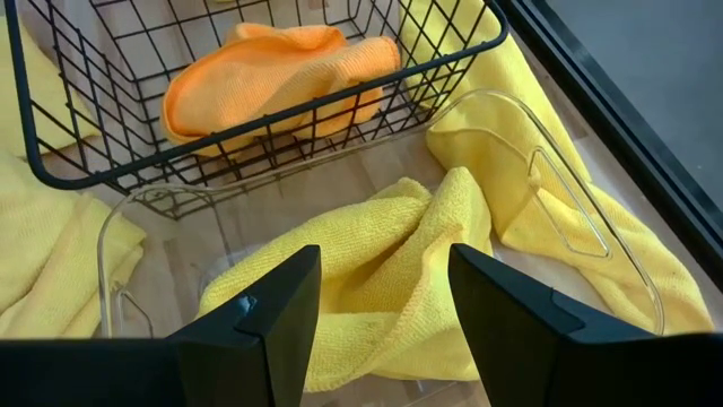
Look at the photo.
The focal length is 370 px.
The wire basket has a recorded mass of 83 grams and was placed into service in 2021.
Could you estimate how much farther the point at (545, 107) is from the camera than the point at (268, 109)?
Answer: Roughly 3.1 inches
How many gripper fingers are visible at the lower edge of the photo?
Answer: Two gripper fingers.
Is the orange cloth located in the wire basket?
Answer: Yes, the orange cloth is located in the wire basket.
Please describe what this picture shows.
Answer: The picture shows a black gripper above several yellow cloths, with an orange cloth in a black wire basket nearby.
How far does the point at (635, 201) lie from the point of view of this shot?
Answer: Roughly 12.8 inches
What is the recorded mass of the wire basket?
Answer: The recorded mass of the wire basket is 83 grams.
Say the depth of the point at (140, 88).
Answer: Roughly 13.6 inches
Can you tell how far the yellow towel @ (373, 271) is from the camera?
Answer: Roughly 8.6 inches
